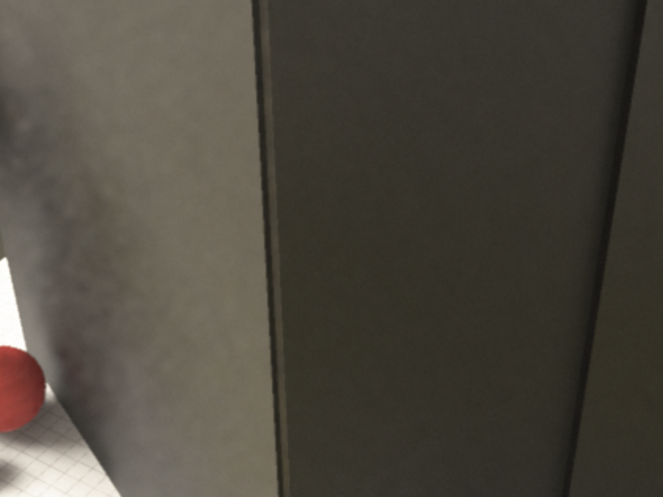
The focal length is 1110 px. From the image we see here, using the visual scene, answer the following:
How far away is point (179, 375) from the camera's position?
687 mm

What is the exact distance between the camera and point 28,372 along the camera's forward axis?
98.4cm

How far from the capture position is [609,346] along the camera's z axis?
2.246 feet

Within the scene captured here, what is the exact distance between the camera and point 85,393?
0.93 metres

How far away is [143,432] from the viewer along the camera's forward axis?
808 millimetres

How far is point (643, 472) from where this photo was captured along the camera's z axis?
0.78 m

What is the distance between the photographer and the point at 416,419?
0.63m

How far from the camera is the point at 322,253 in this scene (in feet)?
1.71

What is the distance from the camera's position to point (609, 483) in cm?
76.5
